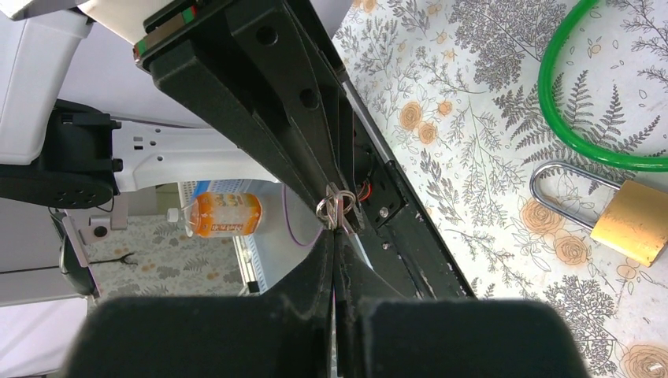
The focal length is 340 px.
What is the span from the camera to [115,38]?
54.9cm

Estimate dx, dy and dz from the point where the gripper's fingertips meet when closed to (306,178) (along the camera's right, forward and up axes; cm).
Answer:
(-1.4, 1.7, 2.5)

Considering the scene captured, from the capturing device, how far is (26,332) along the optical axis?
178.4 cm

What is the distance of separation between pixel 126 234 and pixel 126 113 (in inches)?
67.30

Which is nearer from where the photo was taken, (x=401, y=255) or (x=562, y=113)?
(x=562, y=113)

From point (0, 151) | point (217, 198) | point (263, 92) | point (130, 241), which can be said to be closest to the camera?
point (263, 92)

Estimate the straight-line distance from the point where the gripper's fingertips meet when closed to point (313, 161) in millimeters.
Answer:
39

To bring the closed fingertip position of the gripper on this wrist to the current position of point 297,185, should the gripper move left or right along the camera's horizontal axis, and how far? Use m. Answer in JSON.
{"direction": "left", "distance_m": 0.019}

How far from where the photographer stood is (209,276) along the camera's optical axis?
2.144 metres

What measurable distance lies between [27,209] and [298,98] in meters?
2.262

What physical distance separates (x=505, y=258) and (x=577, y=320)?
8.3cm

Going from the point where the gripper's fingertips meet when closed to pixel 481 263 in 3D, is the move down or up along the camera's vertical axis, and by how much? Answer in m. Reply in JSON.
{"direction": "down", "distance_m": 0.062}

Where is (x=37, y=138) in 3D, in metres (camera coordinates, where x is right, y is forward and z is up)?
(-0.240, 0.269, 0.043)

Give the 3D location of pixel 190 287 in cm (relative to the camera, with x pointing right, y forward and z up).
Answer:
(-89.1, 205.4, -57.5)

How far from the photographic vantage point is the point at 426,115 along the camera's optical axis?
45.5 cm

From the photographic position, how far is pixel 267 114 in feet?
0.515

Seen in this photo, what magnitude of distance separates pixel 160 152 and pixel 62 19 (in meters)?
0.175

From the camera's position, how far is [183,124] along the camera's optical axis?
0.719 m

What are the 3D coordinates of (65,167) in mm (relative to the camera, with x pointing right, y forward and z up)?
(-248, 307, 23)

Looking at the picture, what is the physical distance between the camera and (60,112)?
0.320 m

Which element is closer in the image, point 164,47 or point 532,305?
point 532,305

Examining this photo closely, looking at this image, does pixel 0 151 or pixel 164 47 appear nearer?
pixel 164 47

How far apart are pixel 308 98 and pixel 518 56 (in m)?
0.315

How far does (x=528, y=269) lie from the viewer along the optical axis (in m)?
0.346

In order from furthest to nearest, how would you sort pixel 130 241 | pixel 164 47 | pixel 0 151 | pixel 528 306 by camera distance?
pixel 130 241, pixel 0 151, pixel 164 47, pixel 528 306

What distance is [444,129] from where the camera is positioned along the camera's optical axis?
16.99 inches

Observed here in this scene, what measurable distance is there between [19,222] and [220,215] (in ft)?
5.578
